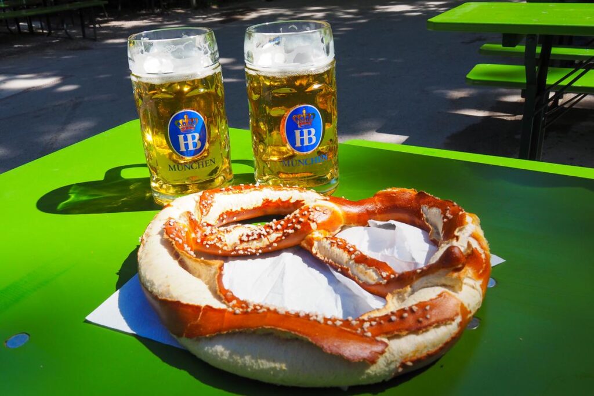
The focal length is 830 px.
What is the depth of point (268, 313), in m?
0.704
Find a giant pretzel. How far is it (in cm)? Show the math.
Pixel: (312, 335)
Opposite edges: (141, 275), (483, 292)
Span in the image = √((483 - 141)² + (292 - 275)²) = 342 px
True span ≈ 30.8 cm
Depth = focal length · true span / span in the image = 830 · 30.8 / 342 = 74.7 cm
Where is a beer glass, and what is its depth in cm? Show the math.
Pixel: (181, 110)
Opposite edges: (169, 28), (192, 192)
Span in the image = √((192 - 169)² + (192 - 28)²) = 166 px
True span ≈ 18.1 cm
Depth = focal length · true span / span in the image = 830 · 18.1 / 166 = 90.5 cm
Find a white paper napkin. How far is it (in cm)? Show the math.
Pixel: (285, 280)
Opposite edges: (86, 319), (502, 259)
Span in the image = √((502 - 86)² + (319 - 259)²) = 420 px
True span ≈ 40.8 cm
Depth = focal length · true span / span in the image = 830 · 40.8 / 420 = 80.6 cm
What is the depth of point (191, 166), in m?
0.921
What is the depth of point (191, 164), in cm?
92.0
